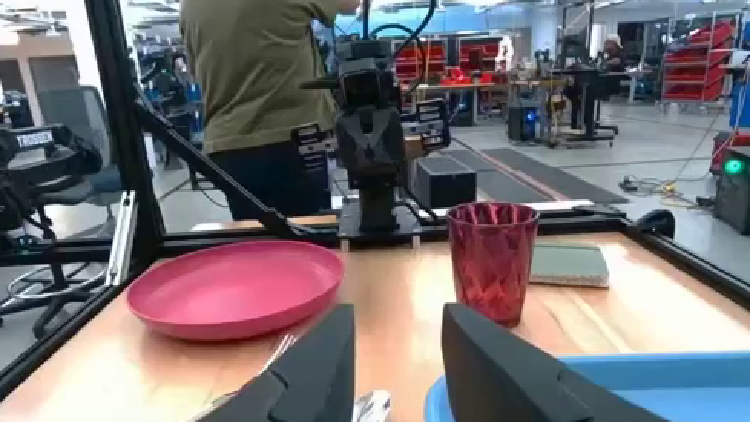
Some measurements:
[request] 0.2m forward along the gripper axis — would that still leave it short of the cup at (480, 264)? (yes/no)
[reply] yes
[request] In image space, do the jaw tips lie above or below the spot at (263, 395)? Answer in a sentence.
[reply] The jaw tips appear above the spot at (263, 395) in the frame.
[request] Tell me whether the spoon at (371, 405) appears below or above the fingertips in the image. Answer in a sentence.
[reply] The spoon at (371, 405) appears below the fingertips in the image.
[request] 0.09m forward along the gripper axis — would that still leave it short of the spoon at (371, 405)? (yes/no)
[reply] yes
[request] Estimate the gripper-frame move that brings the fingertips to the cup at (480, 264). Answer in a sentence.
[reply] The fingertips will meet the cup at (480, 264) after a gripper-frame move of 108mm right, 137mm down and 350mm forward.
